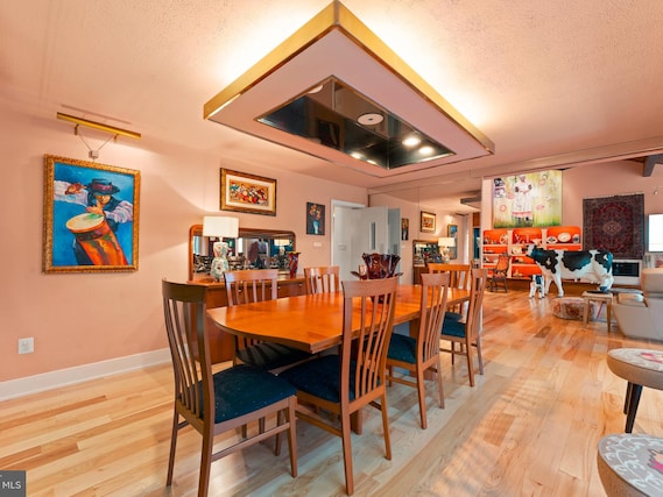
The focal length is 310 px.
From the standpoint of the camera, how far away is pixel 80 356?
8.54ft

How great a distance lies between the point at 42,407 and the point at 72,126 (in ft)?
7.42

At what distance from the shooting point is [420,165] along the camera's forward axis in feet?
11.5

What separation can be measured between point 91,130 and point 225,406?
2776 millimetres

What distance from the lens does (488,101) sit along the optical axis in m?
2.40

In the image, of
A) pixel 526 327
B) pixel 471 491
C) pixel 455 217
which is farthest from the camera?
pixel 455 217

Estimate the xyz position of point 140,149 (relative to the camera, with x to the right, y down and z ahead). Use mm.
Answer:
(-1902, -982, 2956)

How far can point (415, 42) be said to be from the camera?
1.70 metres

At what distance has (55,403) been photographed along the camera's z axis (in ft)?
7.22

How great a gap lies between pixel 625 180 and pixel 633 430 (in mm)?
6918

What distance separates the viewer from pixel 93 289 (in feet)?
8.81

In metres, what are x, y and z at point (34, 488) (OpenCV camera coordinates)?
(-1.41, 1.14, 1.39)

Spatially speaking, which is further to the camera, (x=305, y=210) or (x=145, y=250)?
(x=305, y=210)

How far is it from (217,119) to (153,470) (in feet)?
7.24

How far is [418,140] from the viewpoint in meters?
2.84

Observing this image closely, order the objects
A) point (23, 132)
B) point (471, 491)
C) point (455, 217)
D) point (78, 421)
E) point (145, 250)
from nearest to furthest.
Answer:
point (471, 491) < point (78, 421) < point (23, 132) < point (145, 250) < point (455, 217)

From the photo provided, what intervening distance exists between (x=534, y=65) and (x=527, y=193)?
6.58 metres

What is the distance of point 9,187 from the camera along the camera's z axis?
227 cm

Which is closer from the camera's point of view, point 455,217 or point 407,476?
point 407,476

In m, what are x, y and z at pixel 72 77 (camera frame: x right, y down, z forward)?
(-1.73, -1.14, 1.97)

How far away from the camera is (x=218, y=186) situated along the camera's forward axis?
3537mm

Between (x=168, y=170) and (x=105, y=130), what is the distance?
63 centimetres
